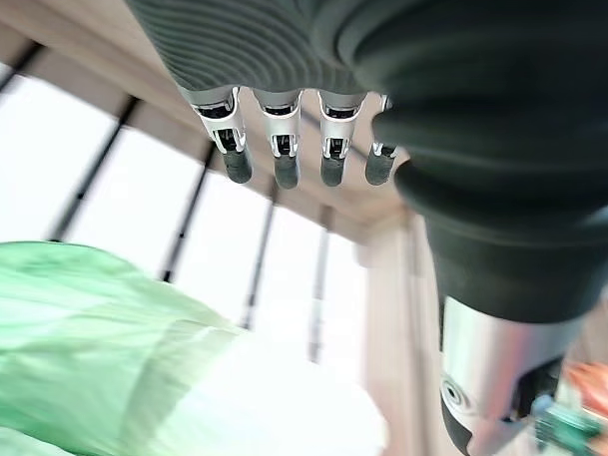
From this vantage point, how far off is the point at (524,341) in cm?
6.3
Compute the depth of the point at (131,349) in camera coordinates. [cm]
18.2
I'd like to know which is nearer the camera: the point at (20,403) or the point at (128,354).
point at (20,403)
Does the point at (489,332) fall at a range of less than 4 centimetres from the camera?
nope
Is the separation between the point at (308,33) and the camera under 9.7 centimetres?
yep
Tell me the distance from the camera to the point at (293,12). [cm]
6.1
